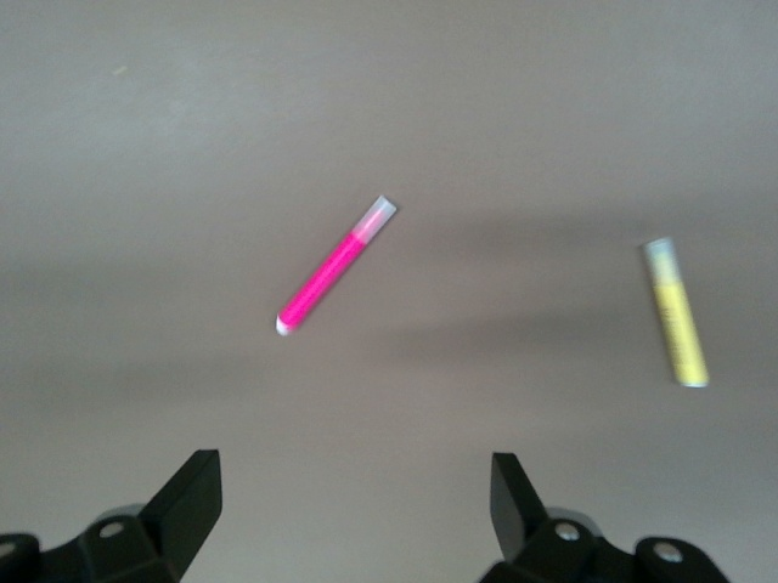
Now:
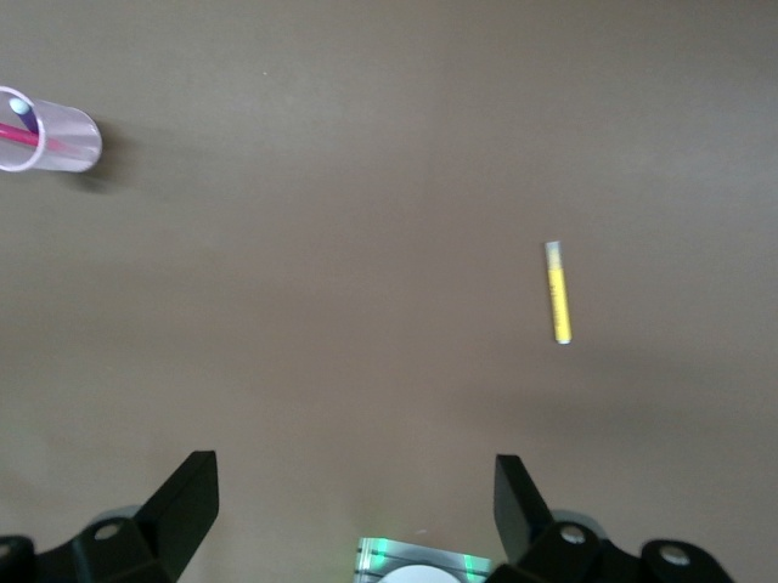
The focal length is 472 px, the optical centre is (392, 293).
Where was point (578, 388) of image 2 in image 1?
[718, 439]
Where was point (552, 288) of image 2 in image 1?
[666, 313]
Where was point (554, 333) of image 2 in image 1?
[675, 372]
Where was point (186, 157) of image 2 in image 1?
[34, 240]
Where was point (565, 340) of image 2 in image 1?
[696, 383]
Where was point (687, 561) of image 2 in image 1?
on the gripper
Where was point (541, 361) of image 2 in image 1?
[660, 416]
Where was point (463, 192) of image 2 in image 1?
[501, 196]
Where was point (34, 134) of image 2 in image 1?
out of view
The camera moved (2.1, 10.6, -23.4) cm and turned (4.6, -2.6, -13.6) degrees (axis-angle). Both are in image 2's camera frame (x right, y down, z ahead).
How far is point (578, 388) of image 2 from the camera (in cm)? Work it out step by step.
In image 1: (718, 439)
Lens distortion: small
With the camera's turn undone = (718, 439) rotated by (-4.6, 2.6, 13.6) degrees = (711, 568)
Shift in y = 568 - 388 = 180 px
Pixels from centre = 568 - 293 = 275 px
Depth = (focal length · move down - pixels from centre · move ahead) / shift = (472 · 10.6 - 275 · (-23.4)) / 180 = (5003.2 - (-6435)) / 180 = 11438.2 / 180 = 63.5 cm
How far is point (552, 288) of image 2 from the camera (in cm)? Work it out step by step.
In image 1: (666, 313)
Lens distortion: small
With the camera's turn undone = (666, 313) rotated by (-4.6, 2.6, 13.6) degrees = (681, 421)
Shift in y = 421 - 288 = 133 px
Pixels from centre = 421 - 293 = 128 px
Depth = (focal length · move down - pixels from centre · move ahead) / shift = (472 · 10.6 - 128 · (-23.4)) / 133 = (5003.2 - (-2995.2)) / 133 = 7998.4 / 133 = 60.1 cm
